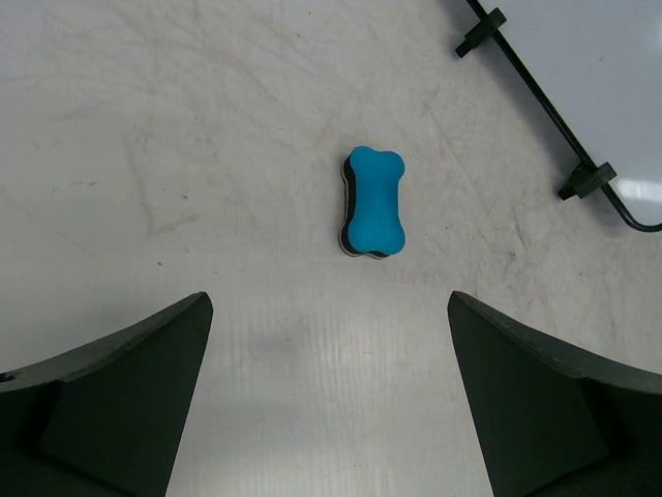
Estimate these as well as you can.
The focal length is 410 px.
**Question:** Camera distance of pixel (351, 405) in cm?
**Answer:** 25.0 centimeters

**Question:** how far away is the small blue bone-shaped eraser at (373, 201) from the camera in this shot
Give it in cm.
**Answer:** 26.1 centimeters

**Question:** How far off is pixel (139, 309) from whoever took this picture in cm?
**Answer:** 22.5 centimeters

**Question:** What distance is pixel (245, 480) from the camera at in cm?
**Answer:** 22.4 centimeters

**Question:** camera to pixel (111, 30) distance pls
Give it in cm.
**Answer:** 25.1 centimeters

